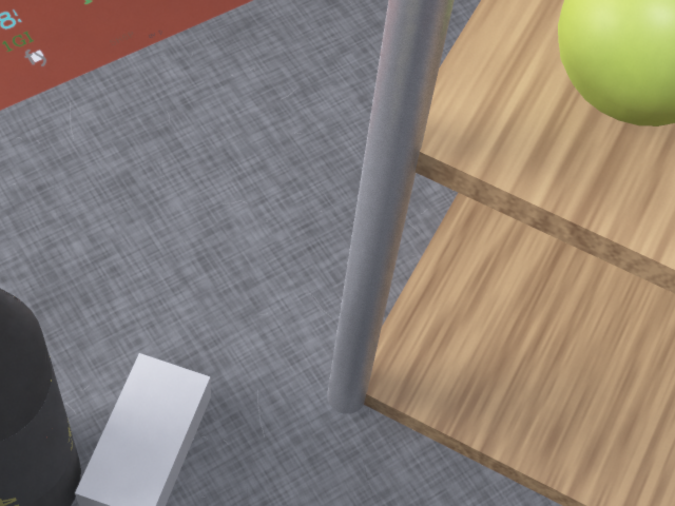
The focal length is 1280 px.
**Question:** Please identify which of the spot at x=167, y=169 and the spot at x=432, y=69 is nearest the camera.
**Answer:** The spot at x=432, y=69

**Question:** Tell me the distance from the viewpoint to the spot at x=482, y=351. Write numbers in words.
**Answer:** Sixty-five centimetres

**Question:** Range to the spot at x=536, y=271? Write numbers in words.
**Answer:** Sixty-eight centimetres

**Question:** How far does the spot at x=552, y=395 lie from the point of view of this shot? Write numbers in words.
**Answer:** Sixty-four centimetres

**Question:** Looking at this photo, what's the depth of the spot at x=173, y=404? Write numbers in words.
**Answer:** Sixty-one centimetres

